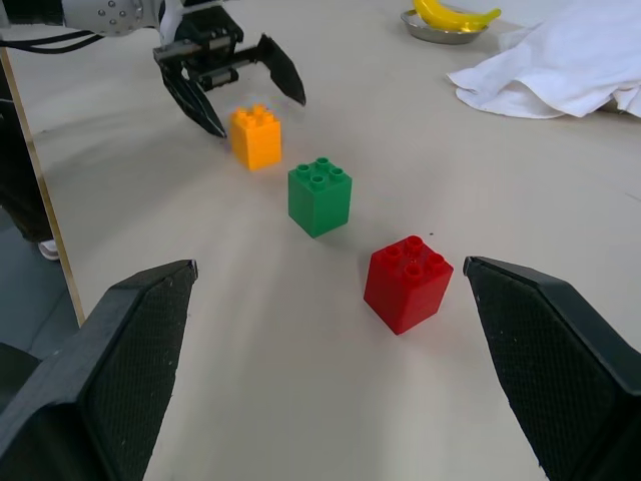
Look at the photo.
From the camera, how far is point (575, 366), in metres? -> 0.063
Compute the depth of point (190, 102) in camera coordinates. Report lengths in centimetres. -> 33.0
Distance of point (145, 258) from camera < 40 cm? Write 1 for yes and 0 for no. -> 1
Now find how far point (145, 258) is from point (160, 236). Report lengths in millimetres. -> 21
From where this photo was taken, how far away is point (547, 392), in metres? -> 0.070
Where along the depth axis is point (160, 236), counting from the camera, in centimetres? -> 27.3
